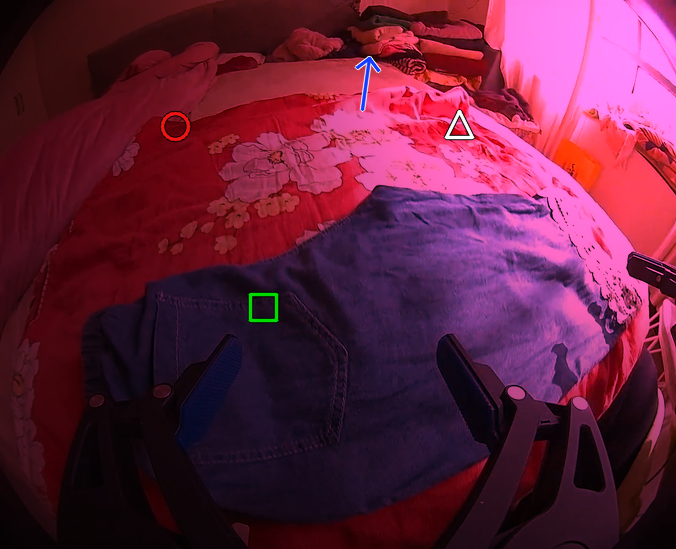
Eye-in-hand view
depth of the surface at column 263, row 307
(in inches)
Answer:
6.6in
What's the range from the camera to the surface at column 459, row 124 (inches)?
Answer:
16.7in
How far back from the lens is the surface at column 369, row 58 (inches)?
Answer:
50.8in
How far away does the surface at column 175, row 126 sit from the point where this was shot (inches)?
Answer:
17.1in
